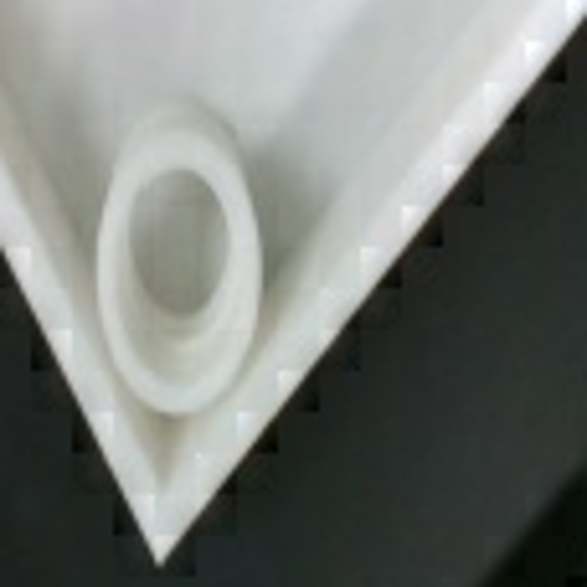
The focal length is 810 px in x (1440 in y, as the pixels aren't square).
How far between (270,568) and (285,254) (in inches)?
1.77

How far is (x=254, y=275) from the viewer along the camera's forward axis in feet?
0.523

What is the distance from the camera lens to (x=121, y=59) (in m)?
0.174

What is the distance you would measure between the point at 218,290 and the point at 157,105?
0.087ft

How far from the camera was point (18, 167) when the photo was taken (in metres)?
0.157

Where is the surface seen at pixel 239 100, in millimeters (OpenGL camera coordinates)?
(-12, 24, -179)

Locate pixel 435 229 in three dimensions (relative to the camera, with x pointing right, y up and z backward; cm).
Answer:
(3.2, 0.8, -19.1)

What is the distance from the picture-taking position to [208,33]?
0.577 feet

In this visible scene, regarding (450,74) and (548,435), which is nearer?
(450,74)

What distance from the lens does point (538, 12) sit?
0.518ft

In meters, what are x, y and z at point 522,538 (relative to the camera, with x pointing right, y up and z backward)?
(0.056, -0.034, -0.205)

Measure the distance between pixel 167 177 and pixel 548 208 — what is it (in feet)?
0.285

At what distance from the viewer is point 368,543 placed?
0.200 m

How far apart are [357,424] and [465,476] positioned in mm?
28

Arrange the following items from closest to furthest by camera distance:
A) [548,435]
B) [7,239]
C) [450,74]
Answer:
[7,239], [450,74], [548,435]

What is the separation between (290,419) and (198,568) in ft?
0.101

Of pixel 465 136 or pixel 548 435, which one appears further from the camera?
pixel 548 435

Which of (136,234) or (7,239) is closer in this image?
(7,239)

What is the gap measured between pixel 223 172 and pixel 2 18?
54 mm

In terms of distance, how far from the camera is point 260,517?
0.196 metres

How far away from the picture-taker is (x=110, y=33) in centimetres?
17.3

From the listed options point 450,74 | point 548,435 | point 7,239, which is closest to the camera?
point 7,239

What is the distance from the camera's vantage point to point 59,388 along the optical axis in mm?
184
